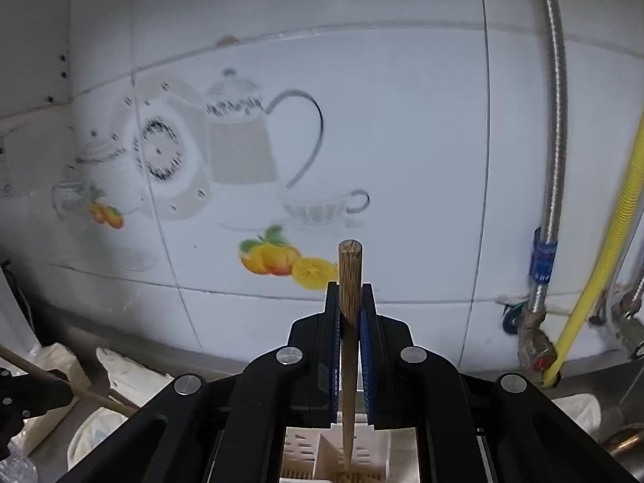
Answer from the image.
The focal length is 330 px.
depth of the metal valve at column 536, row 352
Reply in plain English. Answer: The metal valve at column 536, row 352 lies at roughly 23.0 cm from the camera.
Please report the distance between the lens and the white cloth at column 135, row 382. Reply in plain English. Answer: The depth of the white cloth at column 135, row 382 is 37.8 cm.
